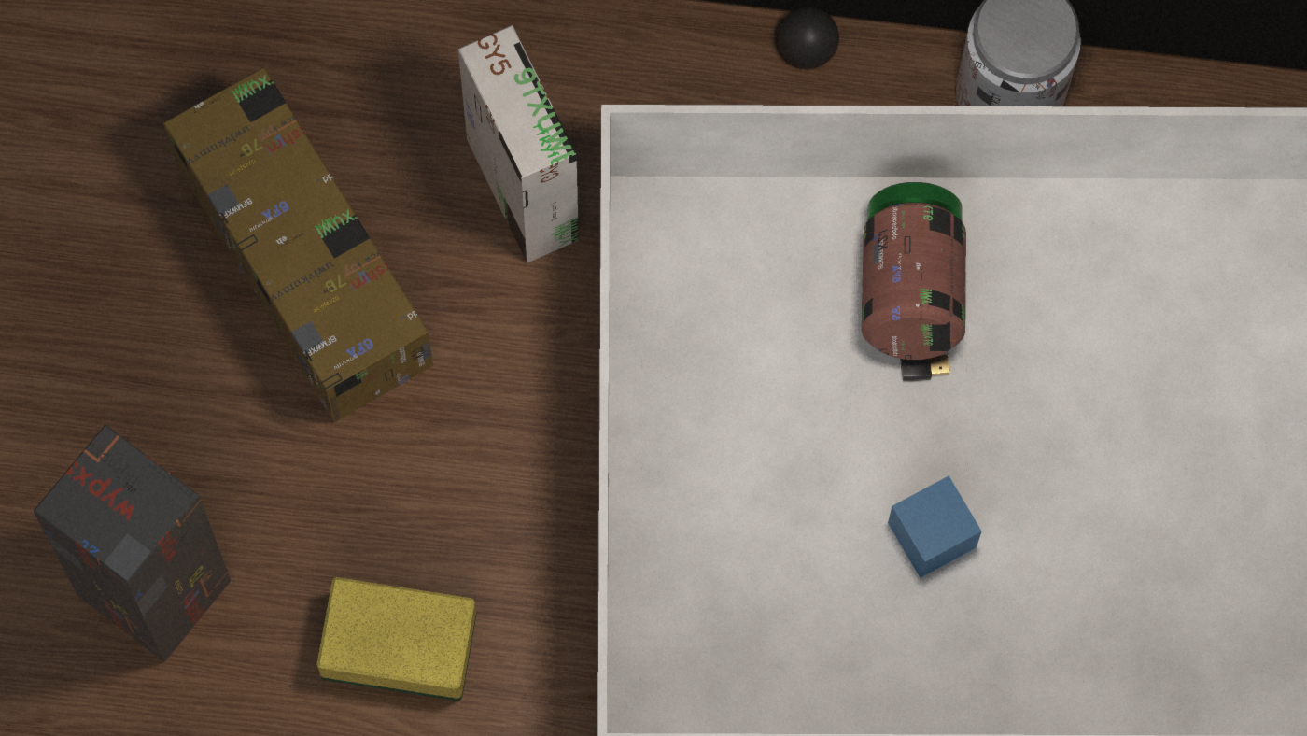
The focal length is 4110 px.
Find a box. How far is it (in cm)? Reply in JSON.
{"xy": [133, 543], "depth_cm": 236.3}
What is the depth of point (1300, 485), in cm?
259.1
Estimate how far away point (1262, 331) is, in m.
2.62
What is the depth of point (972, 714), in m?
2.55
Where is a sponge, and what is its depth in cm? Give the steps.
Location: (397, 639)
Opposite edges: (324, 627), (470, 650)
Size in pixels = √((470 − 324)² + (650 − 627)²) = 148 px
Actual size ≈ 9.1 cm
Depth = focal length × actual size ÷ size in pixels = 4110 × 9.1 ÷ 148 = 252.7 cm
